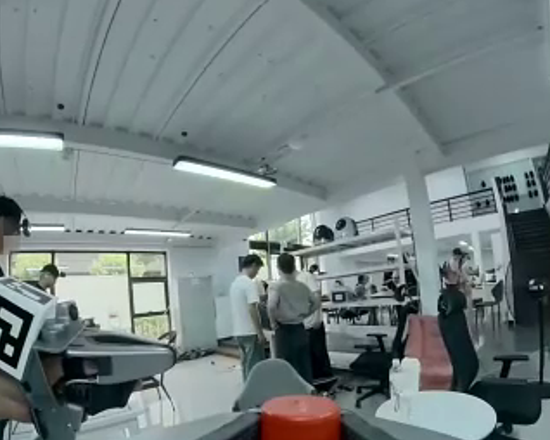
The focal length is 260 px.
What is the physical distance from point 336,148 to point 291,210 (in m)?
1.962

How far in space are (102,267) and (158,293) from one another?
4.693 ft

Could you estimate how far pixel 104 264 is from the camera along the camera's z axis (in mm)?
5550

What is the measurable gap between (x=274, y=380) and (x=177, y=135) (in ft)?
8.444

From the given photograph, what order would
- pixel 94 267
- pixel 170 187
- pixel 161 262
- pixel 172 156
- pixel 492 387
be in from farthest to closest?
pixel 161 262
pixel 94 267
pixel 170 187
pixel 172 156
pixel 492 387

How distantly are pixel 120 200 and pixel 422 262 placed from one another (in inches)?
184.31

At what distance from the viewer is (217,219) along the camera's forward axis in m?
5.395

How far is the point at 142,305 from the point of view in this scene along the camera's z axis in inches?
223.98

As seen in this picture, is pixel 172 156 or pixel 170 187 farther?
pixel 170 187

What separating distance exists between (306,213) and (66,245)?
5.282m

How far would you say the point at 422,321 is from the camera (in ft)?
7.946

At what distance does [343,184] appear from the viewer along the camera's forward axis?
4316 mm

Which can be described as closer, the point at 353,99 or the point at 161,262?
the point at 353,99

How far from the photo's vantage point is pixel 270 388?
1.441m

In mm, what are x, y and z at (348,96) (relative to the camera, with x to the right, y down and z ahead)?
(654, -1172, 2392)

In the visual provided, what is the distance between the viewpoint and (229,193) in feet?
14.812

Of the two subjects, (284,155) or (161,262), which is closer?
(284,155)

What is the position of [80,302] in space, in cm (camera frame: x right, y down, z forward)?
(-441.9, 159.1, 502.5)

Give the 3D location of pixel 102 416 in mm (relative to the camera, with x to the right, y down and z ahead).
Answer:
(-767, 775, 808)

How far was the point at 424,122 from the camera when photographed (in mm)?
2588

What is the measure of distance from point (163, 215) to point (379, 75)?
4.125 metres

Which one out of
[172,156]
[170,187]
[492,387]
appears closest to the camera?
[492,387]

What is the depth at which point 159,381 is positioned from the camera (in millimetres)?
2649
